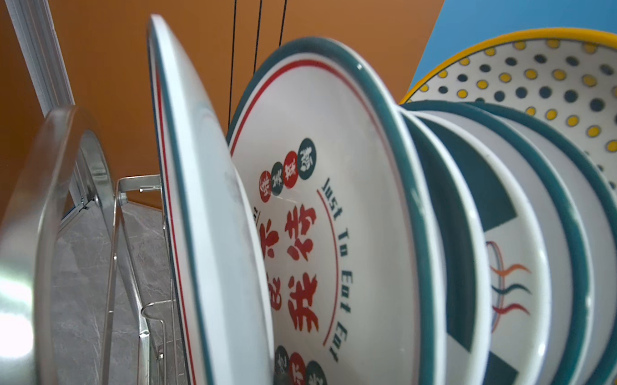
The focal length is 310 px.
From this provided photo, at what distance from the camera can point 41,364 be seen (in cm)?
7.5

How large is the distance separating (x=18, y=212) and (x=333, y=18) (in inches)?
17.96

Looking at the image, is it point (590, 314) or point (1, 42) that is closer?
point (590, 314)

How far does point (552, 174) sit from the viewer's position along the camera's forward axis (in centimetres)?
13.3

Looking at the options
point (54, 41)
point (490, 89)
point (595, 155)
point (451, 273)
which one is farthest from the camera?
point (54, 41)

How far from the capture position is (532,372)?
11.2 centimetres

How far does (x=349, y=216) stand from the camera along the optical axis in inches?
4.28

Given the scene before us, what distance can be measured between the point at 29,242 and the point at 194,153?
67 millimetres

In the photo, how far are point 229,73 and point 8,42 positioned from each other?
0.356 metres

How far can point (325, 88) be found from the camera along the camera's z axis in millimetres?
112

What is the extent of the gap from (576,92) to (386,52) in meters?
0.334

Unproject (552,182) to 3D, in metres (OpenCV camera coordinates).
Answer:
(0.090, -0.003, 0.132)

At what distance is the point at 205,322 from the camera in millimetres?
58

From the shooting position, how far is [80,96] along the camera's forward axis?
0.549m

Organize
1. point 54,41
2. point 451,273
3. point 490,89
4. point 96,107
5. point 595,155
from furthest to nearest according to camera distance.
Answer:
point 96,107 > point 54,41 > point 490,89 > point 595,155 > point 451,273

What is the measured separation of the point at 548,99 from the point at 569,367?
5.00 inches

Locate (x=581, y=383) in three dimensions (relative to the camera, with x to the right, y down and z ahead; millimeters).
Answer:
(101, 68, 129)

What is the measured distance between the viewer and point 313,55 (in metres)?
0.116

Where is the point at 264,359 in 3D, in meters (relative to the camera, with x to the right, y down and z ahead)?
(-0.011, 0.039, 0.072)

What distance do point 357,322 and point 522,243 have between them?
0.068 m

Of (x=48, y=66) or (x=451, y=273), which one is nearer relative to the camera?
(x=451, y=273)

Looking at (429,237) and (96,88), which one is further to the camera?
(96,88)

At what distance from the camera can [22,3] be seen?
1.447ft
